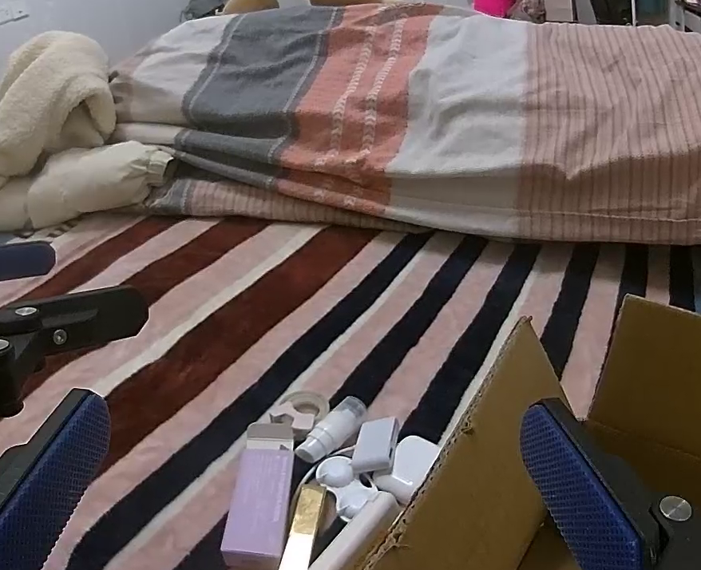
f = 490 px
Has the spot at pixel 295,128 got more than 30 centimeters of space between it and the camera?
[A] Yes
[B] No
[A]

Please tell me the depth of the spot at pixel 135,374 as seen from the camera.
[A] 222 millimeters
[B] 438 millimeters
[B]

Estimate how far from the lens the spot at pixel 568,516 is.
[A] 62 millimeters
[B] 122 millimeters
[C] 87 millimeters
[C]

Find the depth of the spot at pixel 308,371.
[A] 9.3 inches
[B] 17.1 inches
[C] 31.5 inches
[B]

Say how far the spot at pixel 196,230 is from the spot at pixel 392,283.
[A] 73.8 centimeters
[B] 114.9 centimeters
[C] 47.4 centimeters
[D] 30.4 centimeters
[D]

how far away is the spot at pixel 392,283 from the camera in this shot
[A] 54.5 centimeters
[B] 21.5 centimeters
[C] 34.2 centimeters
[A]

